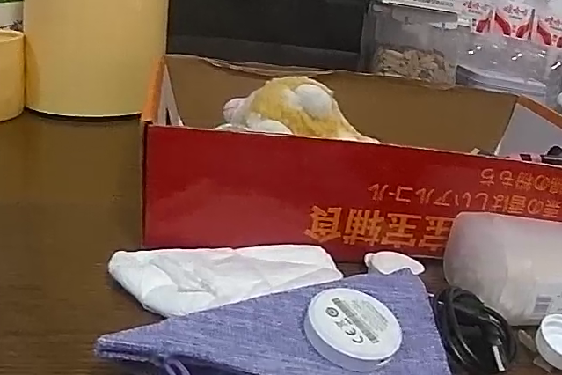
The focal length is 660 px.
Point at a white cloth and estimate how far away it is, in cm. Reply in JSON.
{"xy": [174, 283], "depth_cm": 30.0}
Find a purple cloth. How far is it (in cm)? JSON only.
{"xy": [228, 358], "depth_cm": 23.3}
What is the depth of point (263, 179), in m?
0.328
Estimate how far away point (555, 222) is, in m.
0.331
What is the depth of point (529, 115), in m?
0.508
